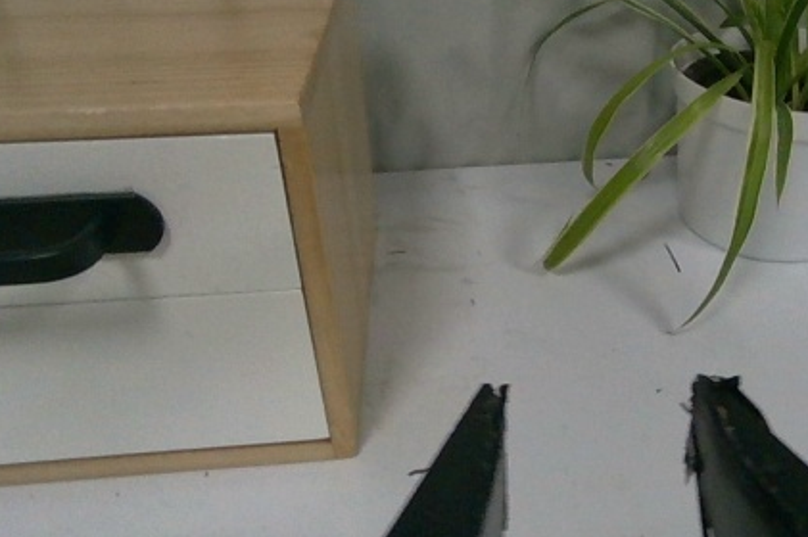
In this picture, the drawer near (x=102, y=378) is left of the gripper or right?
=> Left.
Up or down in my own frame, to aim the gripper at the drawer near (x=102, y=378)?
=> Down.
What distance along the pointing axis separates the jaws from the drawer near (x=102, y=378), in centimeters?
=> Approx. 20.8 centimetres.
